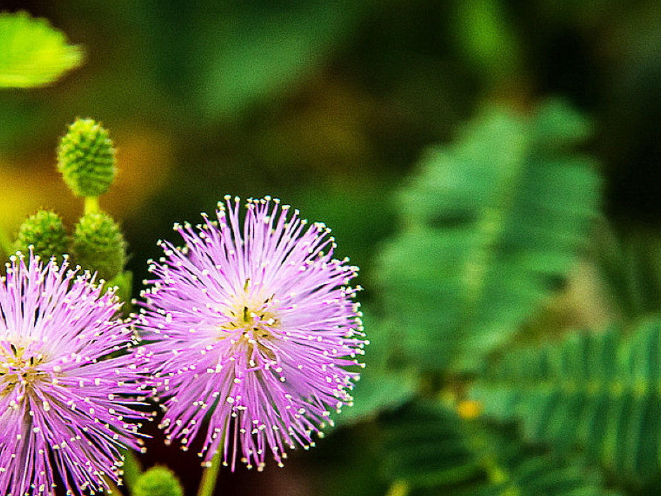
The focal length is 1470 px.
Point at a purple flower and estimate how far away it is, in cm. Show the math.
Location: (250, 331)
Endpoints: (240, 458), (262, 200)
Apparent size = √((262 - 240)² + (458 - 200)²) = 259 px
True size ≈ 2.1 cm
Distance from the camera = focal length · true size / apparent size = 1470 · 2.1 / 259 = 11.9 cm
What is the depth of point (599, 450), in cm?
14.7
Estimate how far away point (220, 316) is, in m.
0.118
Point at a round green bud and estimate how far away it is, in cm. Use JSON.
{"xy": [87, 158], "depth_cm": 12.3}
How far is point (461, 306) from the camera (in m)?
0.165
